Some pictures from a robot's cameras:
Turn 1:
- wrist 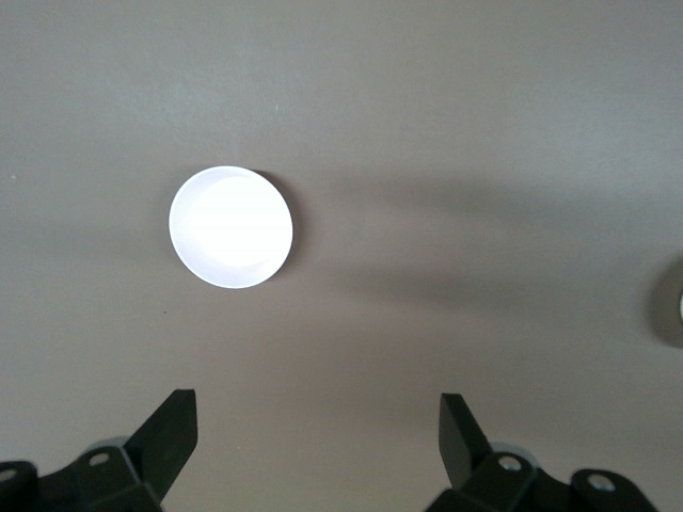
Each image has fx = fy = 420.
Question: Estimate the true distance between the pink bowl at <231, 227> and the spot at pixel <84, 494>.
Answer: About 0.364 m apart.

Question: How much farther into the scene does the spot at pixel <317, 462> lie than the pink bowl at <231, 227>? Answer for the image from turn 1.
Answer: The gap is 0.078 m.

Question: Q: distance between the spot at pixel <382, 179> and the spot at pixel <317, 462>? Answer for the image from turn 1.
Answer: About 0.359 m, straight-line.

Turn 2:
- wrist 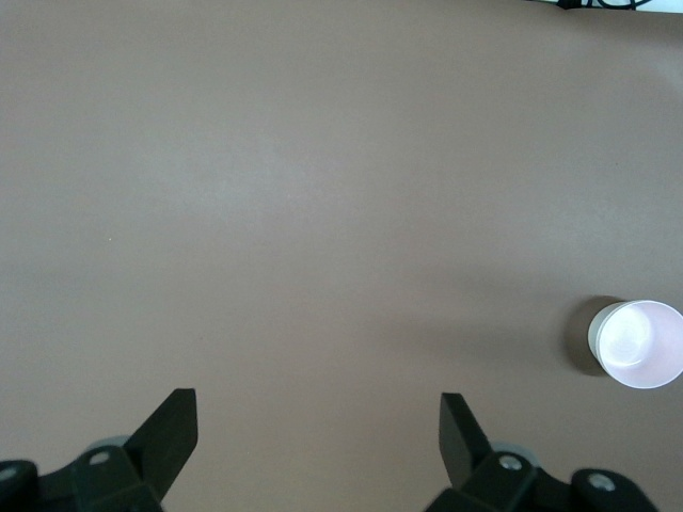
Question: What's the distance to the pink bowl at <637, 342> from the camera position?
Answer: I'd say 0.578 m.

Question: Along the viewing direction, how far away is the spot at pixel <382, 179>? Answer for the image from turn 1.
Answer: The camera is 0.429 m from the spot at pixel <382, 179>.

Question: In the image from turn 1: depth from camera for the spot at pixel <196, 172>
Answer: Its depth is about 0.430 m.

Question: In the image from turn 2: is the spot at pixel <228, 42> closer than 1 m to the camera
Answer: yes

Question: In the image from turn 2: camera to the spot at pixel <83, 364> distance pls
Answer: Approximately 0.657 m.

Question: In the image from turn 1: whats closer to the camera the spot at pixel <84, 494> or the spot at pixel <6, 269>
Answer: It's the spot at pixel <84, 494>.

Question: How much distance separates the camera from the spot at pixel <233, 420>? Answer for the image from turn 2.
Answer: 0.647 m or so.

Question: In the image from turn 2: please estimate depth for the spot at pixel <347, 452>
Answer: It's 0.638 m away.

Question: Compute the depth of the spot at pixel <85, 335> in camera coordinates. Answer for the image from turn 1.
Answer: I'd estimate 0.479 m.

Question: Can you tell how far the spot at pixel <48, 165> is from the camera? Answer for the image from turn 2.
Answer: The depth is 0.636 m.

